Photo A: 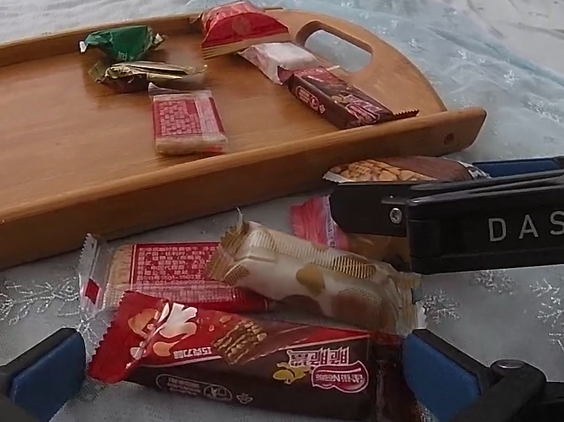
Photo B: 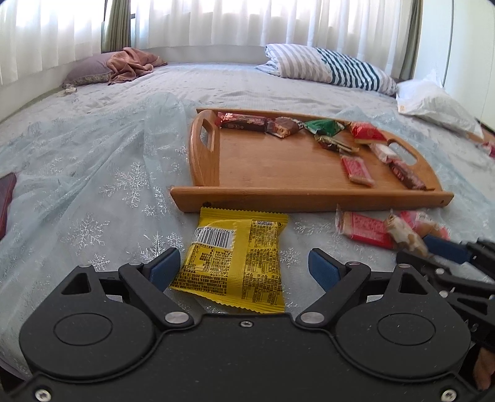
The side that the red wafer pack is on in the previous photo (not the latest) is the left.
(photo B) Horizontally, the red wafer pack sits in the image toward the right.
